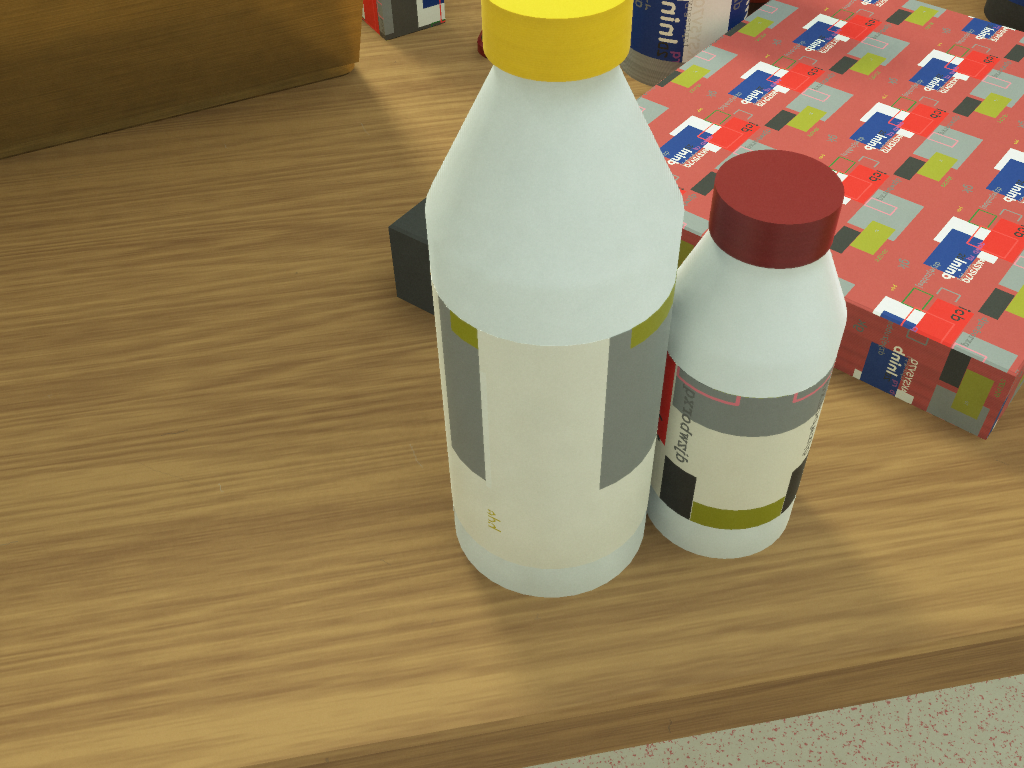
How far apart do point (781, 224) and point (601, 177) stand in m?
0.048

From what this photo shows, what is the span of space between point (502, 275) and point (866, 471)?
0.567 ft

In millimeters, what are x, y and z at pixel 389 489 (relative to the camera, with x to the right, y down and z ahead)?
(-40, 34, 335)

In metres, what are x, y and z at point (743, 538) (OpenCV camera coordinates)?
(0.069, 0.046, 0.308)

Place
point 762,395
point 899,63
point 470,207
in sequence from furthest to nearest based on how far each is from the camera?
point 899,63 → point 762,395 → point 470,207

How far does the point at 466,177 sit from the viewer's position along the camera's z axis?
0.727 feet

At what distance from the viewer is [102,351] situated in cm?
38.2

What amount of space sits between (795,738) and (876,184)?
90.6 centimetres

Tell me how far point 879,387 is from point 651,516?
0.329 ft

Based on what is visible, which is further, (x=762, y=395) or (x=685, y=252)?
(x=685, y=252)

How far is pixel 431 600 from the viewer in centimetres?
30.6

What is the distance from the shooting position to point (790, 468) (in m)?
0.290

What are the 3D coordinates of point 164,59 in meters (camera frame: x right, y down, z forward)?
(-0.152, -0.142, 0.453)

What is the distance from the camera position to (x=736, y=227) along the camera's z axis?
0.241m

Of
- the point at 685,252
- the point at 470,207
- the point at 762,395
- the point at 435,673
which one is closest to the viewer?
the point at 470,207

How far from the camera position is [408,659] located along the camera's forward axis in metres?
0.293

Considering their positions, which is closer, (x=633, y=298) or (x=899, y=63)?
(x=633, y=298)

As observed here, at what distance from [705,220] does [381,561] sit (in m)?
0.171

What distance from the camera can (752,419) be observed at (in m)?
0.269

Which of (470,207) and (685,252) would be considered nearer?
(470,207)

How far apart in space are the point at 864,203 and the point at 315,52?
0.264 metres

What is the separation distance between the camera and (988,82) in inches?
17.40

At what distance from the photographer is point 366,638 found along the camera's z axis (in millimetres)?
298
